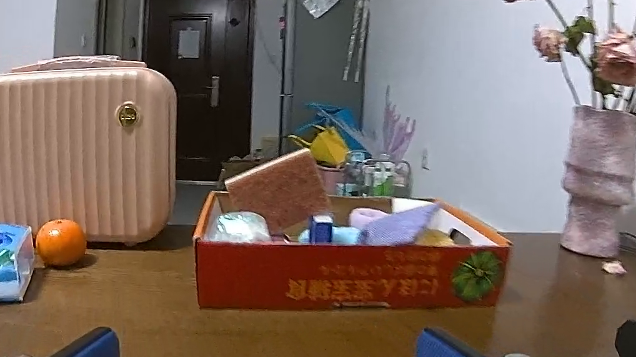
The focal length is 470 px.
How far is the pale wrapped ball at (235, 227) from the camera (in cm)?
46.1
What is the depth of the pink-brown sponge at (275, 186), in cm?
51.1
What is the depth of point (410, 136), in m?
2.182
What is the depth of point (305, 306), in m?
0.449
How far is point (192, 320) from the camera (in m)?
0.421
